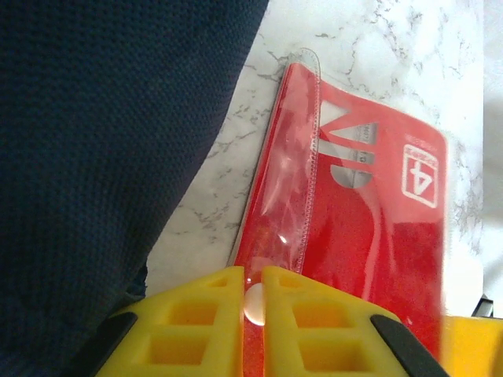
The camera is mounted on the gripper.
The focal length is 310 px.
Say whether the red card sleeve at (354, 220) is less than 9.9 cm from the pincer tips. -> yes
